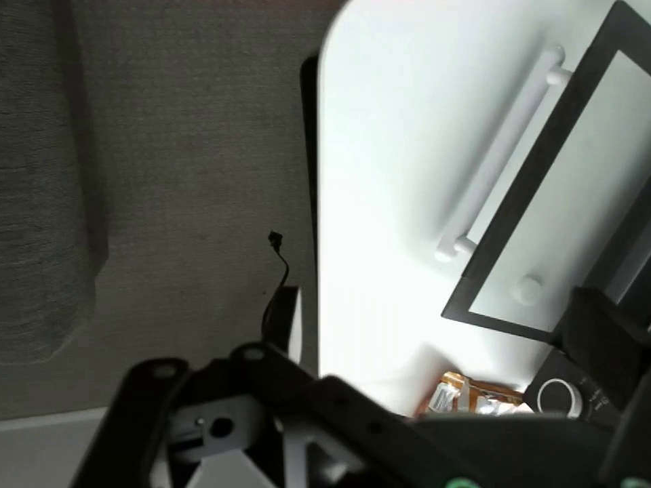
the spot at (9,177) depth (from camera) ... 0.682 metres.
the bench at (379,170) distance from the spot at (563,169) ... 0.153 metres.
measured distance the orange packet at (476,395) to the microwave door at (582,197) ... 0.231 metres.
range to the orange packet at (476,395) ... 0.527 metres.
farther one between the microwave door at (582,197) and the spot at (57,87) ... The spot at (57,87).
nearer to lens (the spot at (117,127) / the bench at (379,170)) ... The bench at (379,170).
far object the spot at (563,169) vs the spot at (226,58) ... The spot at (226,58).
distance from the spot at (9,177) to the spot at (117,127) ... 0.448 metres.
